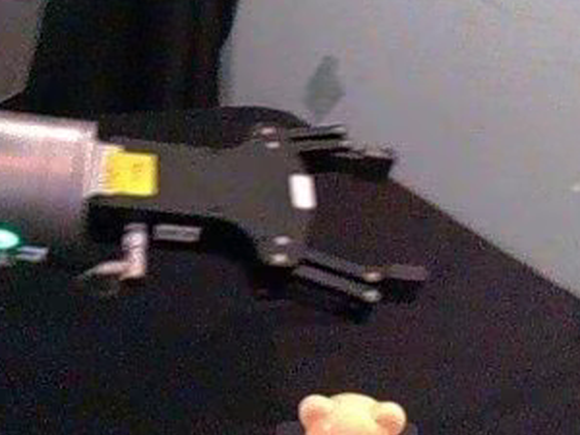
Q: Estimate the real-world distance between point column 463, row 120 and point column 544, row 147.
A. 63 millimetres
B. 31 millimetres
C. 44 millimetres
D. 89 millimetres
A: D.
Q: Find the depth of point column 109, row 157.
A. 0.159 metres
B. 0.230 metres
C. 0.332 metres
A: C.
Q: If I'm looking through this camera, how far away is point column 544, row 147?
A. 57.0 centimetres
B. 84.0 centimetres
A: A.
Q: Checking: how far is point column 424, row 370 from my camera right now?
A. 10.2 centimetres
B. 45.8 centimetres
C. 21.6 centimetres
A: B.
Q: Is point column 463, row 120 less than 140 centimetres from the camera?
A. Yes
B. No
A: A.
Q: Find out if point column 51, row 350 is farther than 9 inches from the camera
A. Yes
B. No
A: A.
